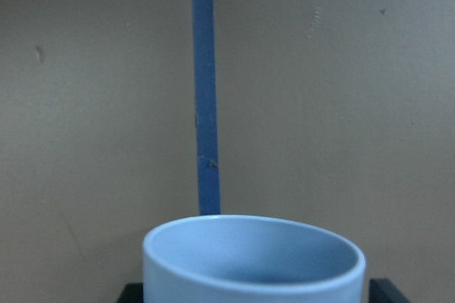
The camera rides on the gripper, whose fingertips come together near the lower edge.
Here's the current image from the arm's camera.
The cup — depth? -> 11 centimetres
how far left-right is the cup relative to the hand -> left by 1 centimetre
